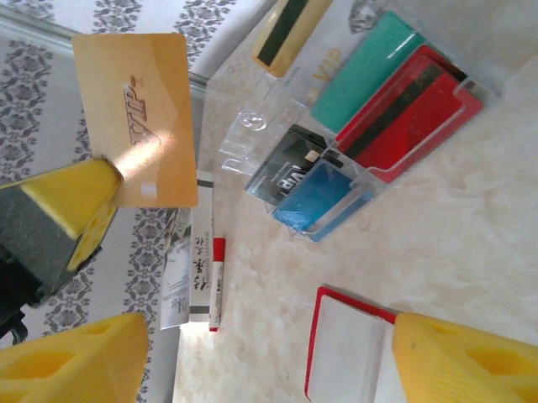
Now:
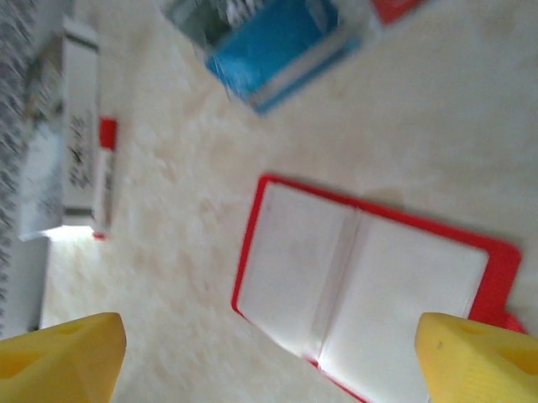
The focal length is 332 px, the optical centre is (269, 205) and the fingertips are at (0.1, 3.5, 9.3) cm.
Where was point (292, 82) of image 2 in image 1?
[333, 219]
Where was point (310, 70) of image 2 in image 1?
[343, 211]
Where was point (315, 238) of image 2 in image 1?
[356, 340]
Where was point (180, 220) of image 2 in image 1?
[268, 319]
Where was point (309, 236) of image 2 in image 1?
[352, 338]
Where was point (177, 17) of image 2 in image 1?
[251, 189]
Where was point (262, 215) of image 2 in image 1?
[320, 319]
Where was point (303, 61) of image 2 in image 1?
[338, 207]
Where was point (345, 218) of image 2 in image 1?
[374, 324]
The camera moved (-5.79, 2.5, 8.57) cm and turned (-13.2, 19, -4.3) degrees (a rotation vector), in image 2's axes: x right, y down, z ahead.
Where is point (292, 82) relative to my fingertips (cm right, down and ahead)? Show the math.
Match in image 1: (333, 219)
Lens distortion: small
With the camera's turn undone = (333, 219) rotated by (13.2, -19, 4.3) degrees = (223, 142)
Disparity in x = 223 - 292 = -69 px
Pixels from centre = 223 - 269 = -46 px
Depth = (focal length * move right - pixels from centre * move ahead) / disparity = (332 * (-5.79) - (-46) * 8.57) / (-69) = (-1922.28 - (-394.22)) / (-69) = -1528.06 / (-69) = 22.1 cm
Right of the camera = (x - centre x) * depth / focal length = (292 - 269) * 22.1 / 332 = 1.5 cm
Down from the camera = (y - centre y) * depth / focal length = (82 - 205) * 22.1 / 332 = -8.2 cm
Offset = (right, down, depth) - fingertips = (1.5, -8.2, 22.1) - (0.1, 3.5, 9.3) = (1.4, -11.7, 12.8) cm
Between the fingers? no
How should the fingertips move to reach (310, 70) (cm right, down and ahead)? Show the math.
Match in image 1: (343, 211)
Lens distortion: small
With the camera's turn undone = (343, 211) rotated by (13.2, -19, 4.3) degrees = (234, 135)
Disparity in x = 234 - 310 = -76 px
Pixels from centre = 234 - 269 = -35 px
Depth = (focal length * move right - pixels from centre * move ahead) / disparity = (332 * (-5.79) - (-35) * 8.57) / (-76) = (-1922.28 - (-299.95)) / (-76) = -1622.33 / (-76) = 21.3 cm
Right of the camera = (x - centre x) * depth / focal length = (310 - 269) * 21.3 / 332 = 2.6 cm
Down from the camera = (y - centre y) * depth / focal length = (70 - 205) * 21.3 / 332 = -8.7 cm
Offset = (right, down, depth) - fingertips = (2.6, -8.7, 21.3) - (0.1, 3.5, 9.3) = (2.5, -12.2, 12.0) cm
Between the fingers? no
